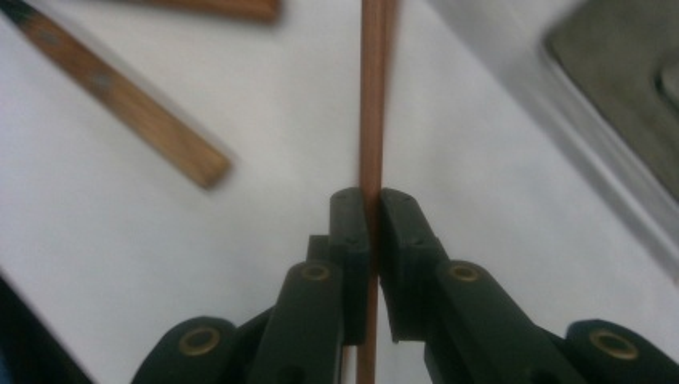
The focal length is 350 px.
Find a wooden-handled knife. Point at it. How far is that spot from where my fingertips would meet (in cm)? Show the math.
Where the fingertips would meet: at (366, 212), depth ~ 11.2 cm
Wooden-handled knife: at (194, 156), depth ~ 14.2 cm
Ahead = object depth - fingertip depth = 14.2 - 11.2 = 3.0 cm
Right of the fingertips ~ -6.8 cm
Down from the fingertips ~ -2.1 cm
Total distance = sqrt(ahead**2 + right**2 + down**2) = sqrt(3.0**2 + (-6.8)**2 + (-2.1)**2) = 7.7 cm
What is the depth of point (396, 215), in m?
0.080
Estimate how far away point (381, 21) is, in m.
0.081
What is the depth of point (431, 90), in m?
0.155
